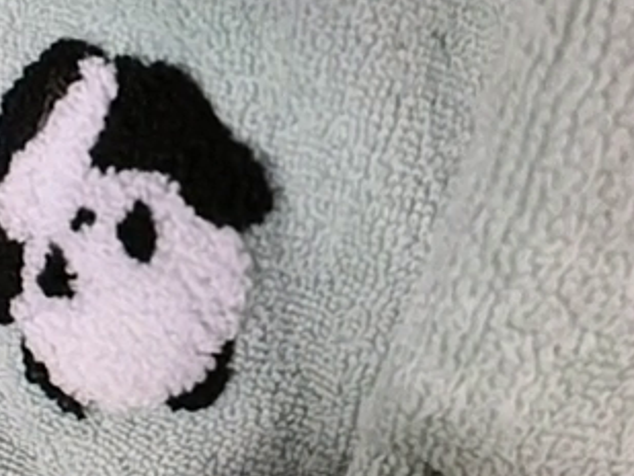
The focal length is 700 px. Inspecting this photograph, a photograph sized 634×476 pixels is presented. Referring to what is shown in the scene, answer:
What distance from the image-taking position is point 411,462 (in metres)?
0.084

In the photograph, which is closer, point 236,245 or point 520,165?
point 520,165

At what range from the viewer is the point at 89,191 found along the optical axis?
0.344ft

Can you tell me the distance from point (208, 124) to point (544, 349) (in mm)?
57

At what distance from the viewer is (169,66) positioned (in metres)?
0.102

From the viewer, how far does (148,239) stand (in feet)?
0.336

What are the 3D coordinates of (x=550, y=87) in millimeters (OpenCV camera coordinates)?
(26, -16, 72)

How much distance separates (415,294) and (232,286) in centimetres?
2.7

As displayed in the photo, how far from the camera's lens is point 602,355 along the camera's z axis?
0.236 feet

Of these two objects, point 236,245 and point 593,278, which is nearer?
point 593,278

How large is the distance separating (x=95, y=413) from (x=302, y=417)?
3.5 centimetres

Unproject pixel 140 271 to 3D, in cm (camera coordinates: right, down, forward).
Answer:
(-2.6, 0.5, 10.2)

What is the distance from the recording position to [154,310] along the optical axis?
101 millimetres

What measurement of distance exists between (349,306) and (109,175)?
0.138 ft

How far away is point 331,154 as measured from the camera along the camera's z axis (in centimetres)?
9.5

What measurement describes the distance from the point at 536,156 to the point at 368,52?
31mm

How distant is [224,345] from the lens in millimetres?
99

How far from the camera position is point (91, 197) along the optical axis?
0.344 ft

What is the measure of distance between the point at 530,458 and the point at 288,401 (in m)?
0.036

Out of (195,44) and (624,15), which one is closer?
(624,15)

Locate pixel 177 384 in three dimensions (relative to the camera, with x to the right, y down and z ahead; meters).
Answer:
(-0.021, 0.022, 0.101)
